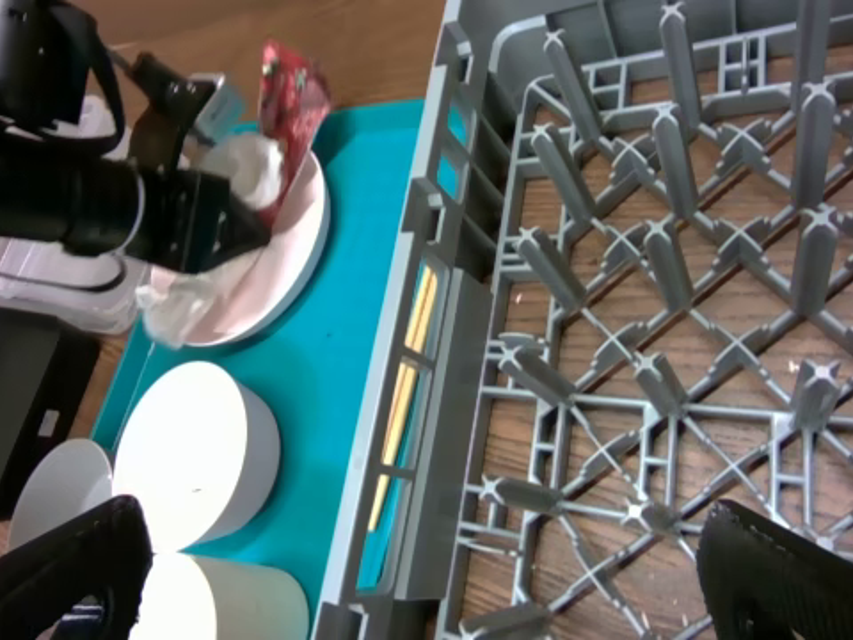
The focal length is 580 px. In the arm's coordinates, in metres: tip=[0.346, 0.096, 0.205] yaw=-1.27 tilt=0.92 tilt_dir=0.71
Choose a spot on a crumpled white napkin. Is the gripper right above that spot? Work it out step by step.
Crumpled white napkin: pixel (244, 169)
Where the gripper would land: (623, 545)
Offset right in the image ≈ -0.229 m
Offset up in the image ≈ 0.252 m
Image right, in the arm's axes = (cos(yaw), sin(yaw)) = (cos(-1.27), sin(-1.27)) = (0.296, -0.955)
Image up, in the arm's axes = (-sin(yaw), cos(yaw)) = (0.955, 0.296)
Move = offset right × image right + offset up × image up = -0.229 × (0.296, -0.955) + 0.252 × (0.955, 0.296) = (0.173, 0.293) m
Target = tip + move = (0.346, 0.096) + (0.173, 0.293) = (0.519, 0.389) m
Distance to move = √(0.173² + 0.293²) = 0.340 m
Lined up (within 0.02 m)? 0.340 ≥ 0.02, so no
